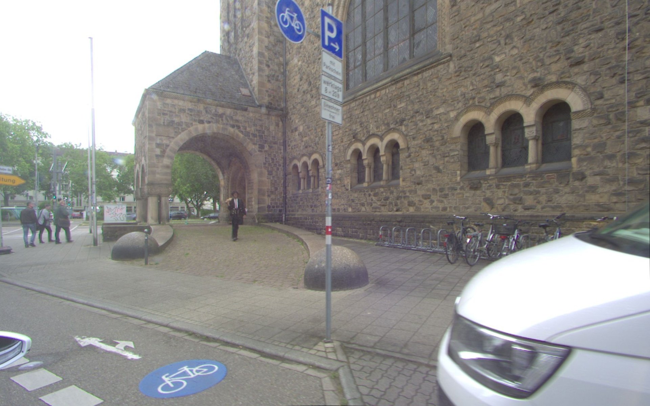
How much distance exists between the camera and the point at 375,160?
540 inches

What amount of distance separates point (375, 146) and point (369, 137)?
0.41 m

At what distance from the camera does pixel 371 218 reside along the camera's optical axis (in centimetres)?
1306

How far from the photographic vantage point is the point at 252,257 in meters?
9.50

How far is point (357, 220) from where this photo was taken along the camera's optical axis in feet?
45.1

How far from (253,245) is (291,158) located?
26.2 ft

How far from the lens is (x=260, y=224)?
1817 cm

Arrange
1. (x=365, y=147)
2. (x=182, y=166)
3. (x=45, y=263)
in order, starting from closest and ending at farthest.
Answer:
(x=45, y=263) → (x=365, y=147) → (x=182, y=166)

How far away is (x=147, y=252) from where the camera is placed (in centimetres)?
898

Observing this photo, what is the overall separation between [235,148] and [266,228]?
222 inches

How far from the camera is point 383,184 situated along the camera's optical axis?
12.8 metres

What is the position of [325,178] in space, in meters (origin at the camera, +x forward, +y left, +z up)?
(15.92, -0.01, 1.41)

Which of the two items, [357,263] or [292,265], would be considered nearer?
[357,263]

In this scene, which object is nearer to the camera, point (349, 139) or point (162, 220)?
point (349, 139)

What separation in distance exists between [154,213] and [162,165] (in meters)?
2.20

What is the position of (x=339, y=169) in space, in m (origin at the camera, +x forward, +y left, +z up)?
(15.07, -0.63, 1.72)

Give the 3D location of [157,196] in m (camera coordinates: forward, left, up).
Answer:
(15.71, 7.95, 0.56)

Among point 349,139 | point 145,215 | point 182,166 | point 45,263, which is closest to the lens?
point 45,263

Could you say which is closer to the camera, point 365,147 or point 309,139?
point 365,147

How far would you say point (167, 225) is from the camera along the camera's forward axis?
15263 millimetres

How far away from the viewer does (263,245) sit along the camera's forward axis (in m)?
11.7

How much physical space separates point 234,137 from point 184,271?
36.2 feet

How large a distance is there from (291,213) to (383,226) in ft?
23.8
